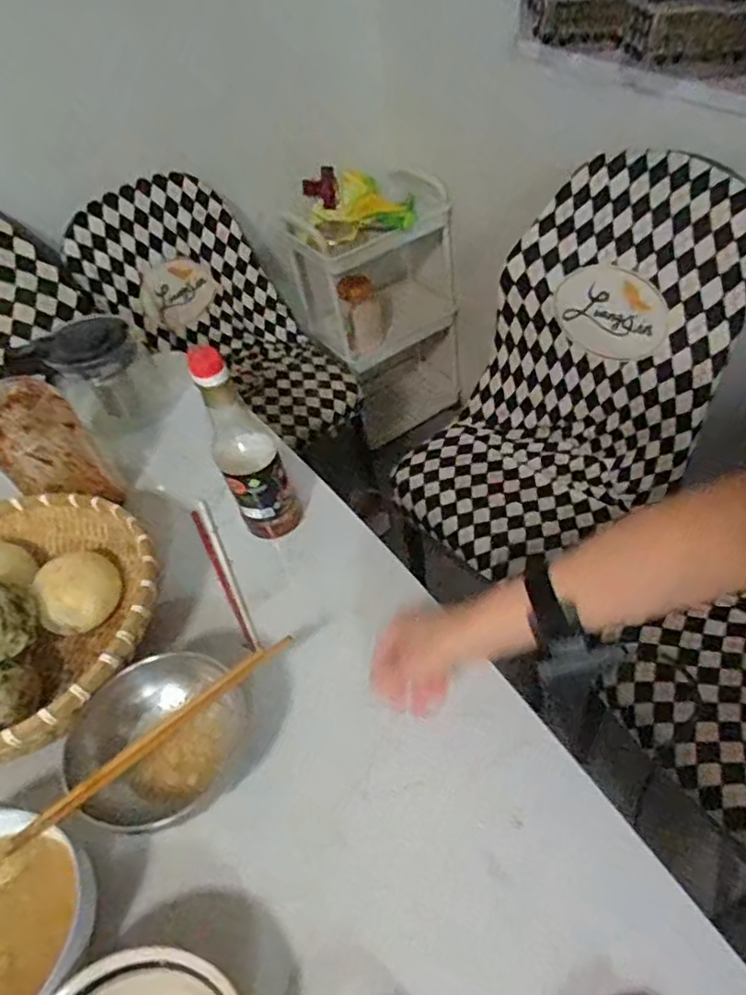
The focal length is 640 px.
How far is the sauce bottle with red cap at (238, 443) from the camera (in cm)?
67.3
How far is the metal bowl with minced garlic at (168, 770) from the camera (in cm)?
57.3
